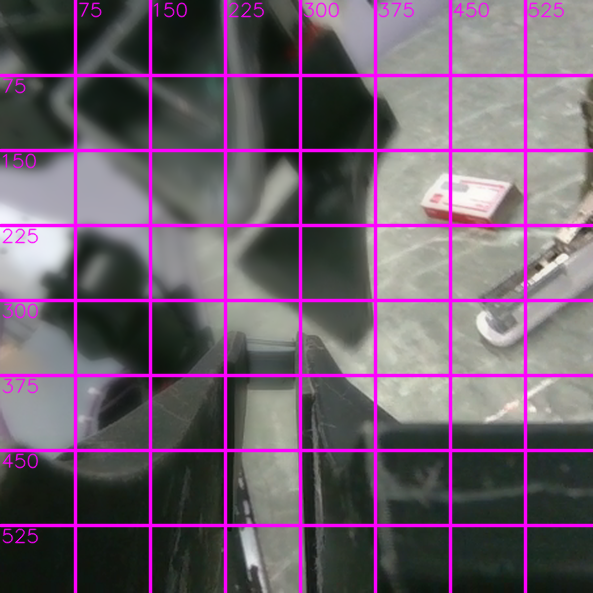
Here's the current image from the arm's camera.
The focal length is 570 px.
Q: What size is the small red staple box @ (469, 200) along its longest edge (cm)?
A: 7.3
